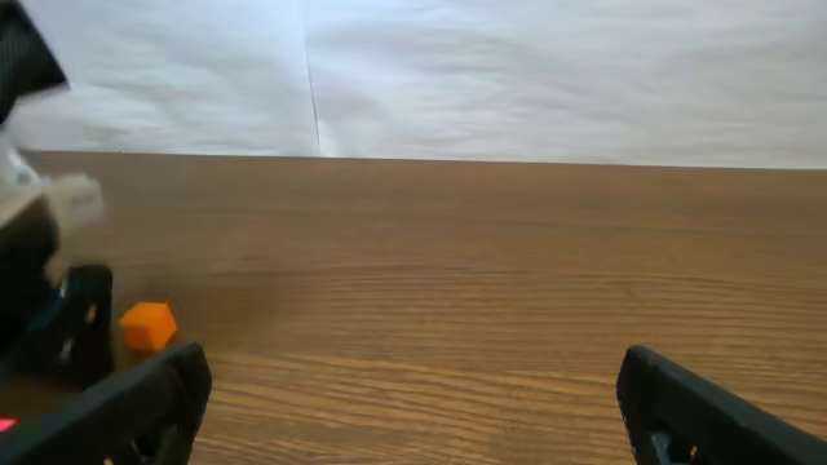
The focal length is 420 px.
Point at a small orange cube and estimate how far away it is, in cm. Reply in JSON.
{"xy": [147, 323], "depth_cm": 32.2}
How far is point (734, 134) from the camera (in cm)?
56.5
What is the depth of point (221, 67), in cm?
60.4
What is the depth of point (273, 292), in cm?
38.9
